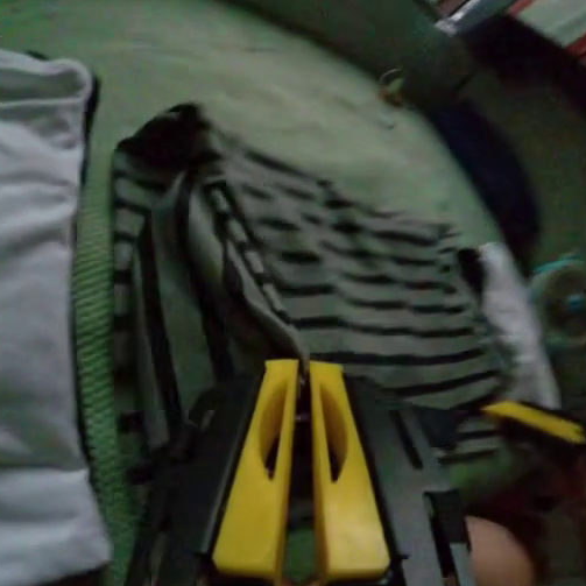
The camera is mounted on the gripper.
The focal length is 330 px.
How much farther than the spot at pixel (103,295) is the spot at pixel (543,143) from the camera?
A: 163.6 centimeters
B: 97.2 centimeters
B
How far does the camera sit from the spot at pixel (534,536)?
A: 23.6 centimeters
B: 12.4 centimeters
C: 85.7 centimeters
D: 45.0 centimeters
C
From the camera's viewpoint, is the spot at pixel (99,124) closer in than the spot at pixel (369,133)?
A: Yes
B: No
A
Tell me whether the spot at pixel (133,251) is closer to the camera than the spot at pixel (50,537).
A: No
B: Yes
A
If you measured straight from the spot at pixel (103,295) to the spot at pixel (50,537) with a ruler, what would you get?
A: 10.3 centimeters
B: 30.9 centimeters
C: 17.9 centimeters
C
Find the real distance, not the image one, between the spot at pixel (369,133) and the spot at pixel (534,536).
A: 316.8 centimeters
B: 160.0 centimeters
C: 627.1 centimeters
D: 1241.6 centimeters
B
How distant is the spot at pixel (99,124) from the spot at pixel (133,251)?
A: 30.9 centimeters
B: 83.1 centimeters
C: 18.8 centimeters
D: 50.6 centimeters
C
